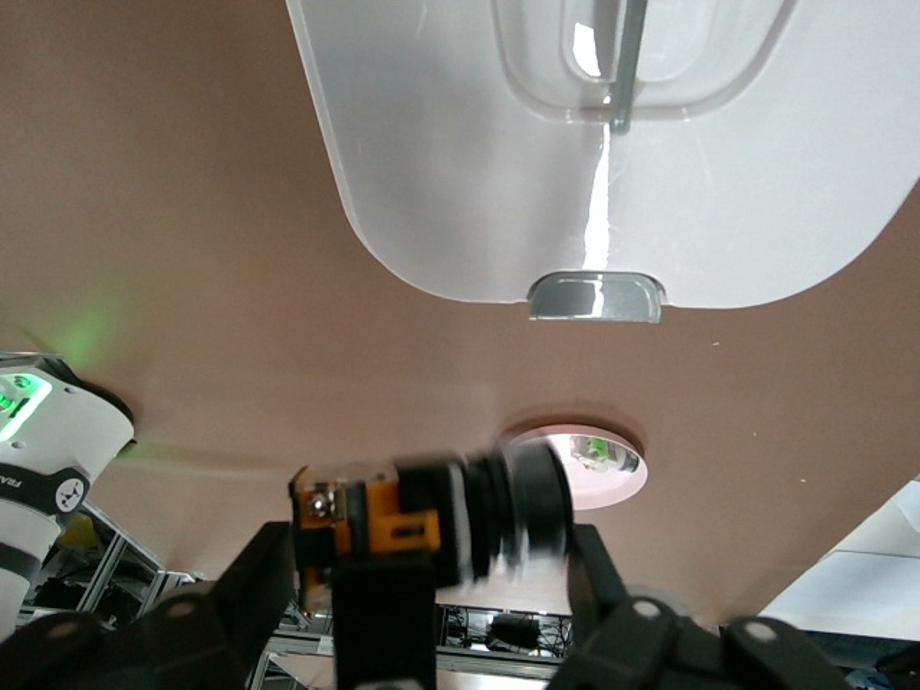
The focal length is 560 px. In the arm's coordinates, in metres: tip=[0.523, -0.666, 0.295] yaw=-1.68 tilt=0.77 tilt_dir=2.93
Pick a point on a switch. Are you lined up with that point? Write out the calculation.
Switch: at (431, 516)
Where the gripper would land if lowered vertically: (469, 246)
Error right in the picture ≈ 0.003 m
Error up in the picture ≈ 0.028 m, after correcting for the viewing angle (in raw pixels, the point is below the landing spot)
Picture right, in the arm's axes = (cos(yaw), sin(yaw)) = (cos(-1.68), sin(-1.68)) = (-0.109, -0.994)
Picture up, in the arm's axes = (-sin(yaw), cos(yaw)) = (0.994, -0.109)
Move = error right × picture right + error up × picture up = 0.003 × (-0.109, -0.994) + 0.028 × (0.994, -0.109) = (0.028, -0.006) m
New position = tip + move = (0.523, -0.666) + (0.028, -0.006) = (0.551, -0.672) m
Distance to move = √(0.028² + (-0.006)²) = 0.029 m
Lined up (within 0.02 m)? 0.029 ≥ 0.02, so no
